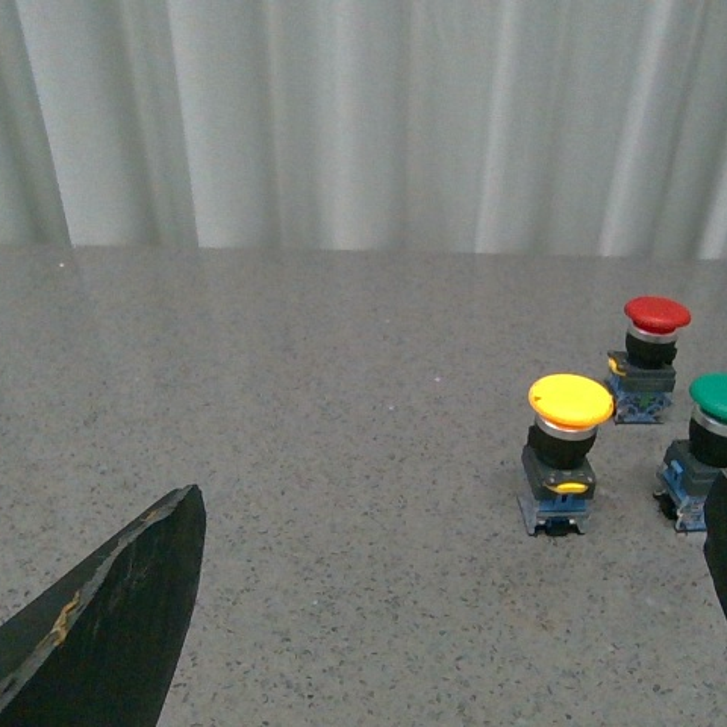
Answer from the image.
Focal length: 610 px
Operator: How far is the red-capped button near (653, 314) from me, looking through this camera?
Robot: 35.7 centimeters, roughly.
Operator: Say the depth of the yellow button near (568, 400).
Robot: Looks like 27.3 centimeters.
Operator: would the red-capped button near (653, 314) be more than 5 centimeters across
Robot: no
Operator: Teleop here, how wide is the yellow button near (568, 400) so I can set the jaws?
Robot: I'd say 3.8 centimeters.
